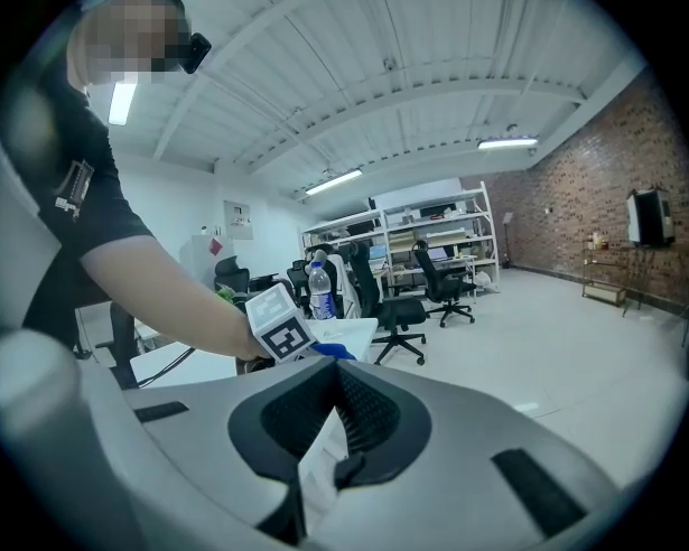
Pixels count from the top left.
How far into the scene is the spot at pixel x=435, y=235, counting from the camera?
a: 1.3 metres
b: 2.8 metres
b
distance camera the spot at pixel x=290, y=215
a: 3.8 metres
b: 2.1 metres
a
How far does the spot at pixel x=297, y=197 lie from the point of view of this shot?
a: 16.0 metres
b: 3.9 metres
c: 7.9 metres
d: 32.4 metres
b
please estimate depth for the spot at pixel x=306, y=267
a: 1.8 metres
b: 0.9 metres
a
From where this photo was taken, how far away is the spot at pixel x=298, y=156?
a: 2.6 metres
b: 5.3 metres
a
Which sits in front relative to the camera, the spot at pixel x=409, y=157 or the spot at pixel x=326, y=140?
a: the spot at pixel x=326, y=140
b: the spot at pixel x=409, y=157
a
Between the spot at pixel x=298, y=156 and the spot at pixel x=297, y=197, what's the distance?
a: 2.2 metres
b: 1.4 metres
b
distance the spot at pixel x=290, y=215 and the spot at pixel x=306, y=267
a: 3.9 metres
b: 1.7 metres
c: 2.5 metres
c
